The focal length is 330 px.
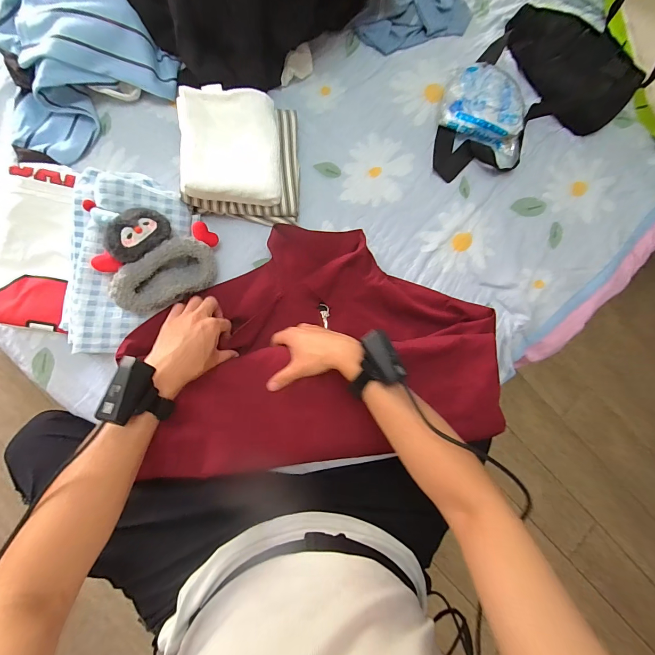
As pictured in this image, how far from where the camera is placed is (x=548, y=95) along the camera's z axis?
0.70 metres

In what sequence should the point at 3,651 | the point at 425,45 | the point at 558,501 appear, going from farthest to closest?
the point at 558,501
the point at 425,45
the point at 3,651

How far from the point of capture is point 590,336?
41.96 inches

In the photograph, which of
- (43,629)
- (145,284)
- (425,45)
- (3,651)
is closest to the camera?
(3,651)

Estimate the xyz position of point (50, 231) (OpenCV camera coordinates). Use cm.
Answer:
(-43.1, -14.9, 51.0)

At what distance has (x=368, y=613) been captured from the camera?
1.115 feet

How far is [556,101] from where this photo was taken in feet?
2.26

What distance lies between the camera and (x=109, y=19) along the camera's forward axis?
0.51m

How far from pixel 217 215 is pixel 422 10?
1.954 ft

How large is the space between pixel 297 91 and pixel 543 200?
0.55 metres

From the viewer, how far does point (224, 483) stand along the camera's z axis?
1.936 ft

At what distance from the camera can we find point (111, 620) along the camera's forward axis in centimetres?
88.4

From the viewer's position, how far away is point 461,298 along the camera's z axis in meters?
0.64

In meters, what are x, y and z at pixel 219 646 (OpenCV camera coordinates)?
(-0.097, 0.285, 0.293)

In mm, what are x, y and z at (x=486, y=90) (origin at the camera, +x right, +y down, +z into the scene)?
(307, -458, 633)

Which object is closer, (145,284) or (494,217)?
(145,284)

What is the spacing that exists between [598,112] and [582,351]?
0.70 meters

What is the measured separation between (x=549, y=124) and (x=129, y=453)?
94.8cm

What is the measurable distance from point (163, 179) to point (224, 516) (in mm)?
605

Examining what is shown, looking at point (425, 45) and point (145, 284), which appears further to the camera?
point (425, 45)

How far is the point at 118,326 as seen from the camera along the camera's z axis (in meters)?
0.49

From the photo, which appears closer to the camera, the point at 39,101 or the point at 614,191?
the point at 39,101

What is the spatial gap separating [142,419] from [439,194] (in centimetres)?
64.2
